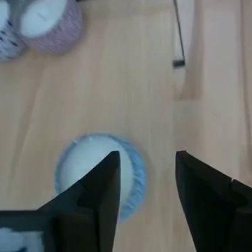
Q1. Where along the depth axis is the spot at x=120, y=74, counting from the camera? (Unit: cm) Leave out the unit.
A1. 20.4

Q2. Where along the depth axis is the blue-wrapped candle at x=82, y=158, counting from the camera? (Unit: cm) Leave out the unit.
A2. 15.1

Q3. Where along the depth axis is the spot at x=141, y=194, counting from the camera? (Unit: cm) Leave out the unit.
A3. 15.0

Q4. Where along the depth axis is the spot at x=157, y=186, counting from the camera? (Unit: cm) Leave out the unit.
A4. 17.0

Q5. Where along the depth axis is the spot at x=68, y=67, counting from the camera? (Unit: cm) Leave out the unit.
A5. 22.5

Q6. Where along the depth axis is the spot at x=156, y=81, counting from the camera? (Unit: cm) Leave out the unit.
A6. 19.1

